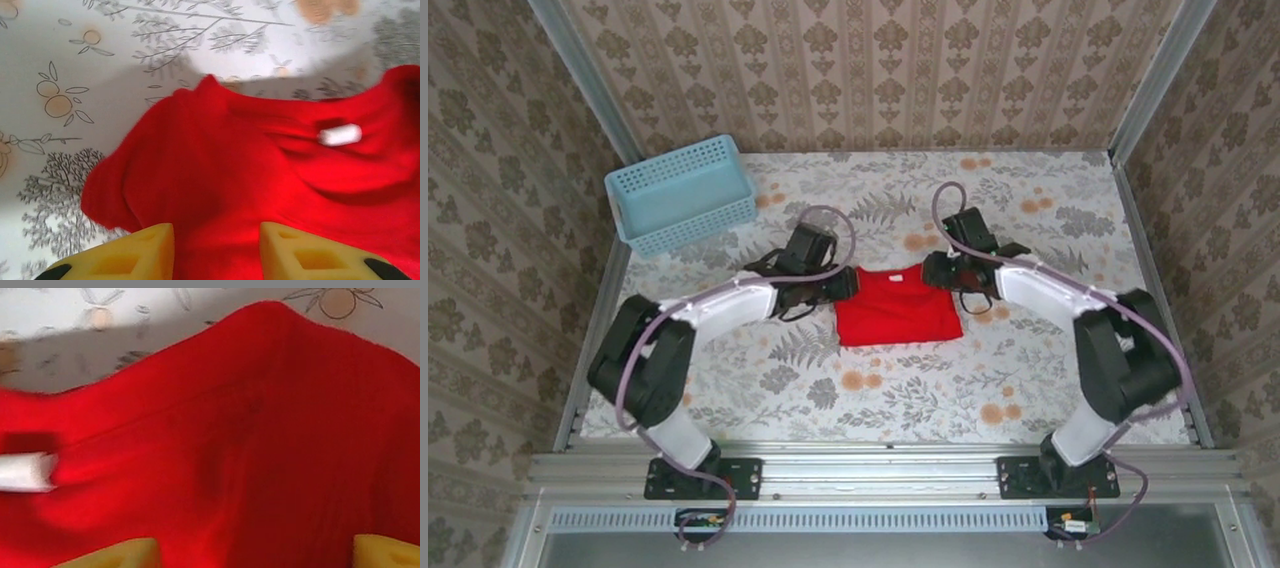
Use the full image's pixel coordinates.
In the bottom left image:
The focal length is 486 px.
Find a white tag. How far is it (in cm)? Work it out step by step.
Location: (9, 472)
Edges: (10, 454), (10, 491)
Apparent size = 491 - 454 = 37 px
Actual size ≈ 1.1 cm
Distance = focal length * actual size / apparent size = 486 * 1.1 / 37 = 14.4 cm
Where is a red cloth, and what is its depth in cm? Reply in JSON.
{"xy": [272, 437], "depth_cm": 11.3}
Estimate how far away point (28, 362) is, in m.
0.192
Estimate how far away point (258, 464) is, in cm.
11.2
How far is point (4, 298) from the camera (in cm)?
19.7
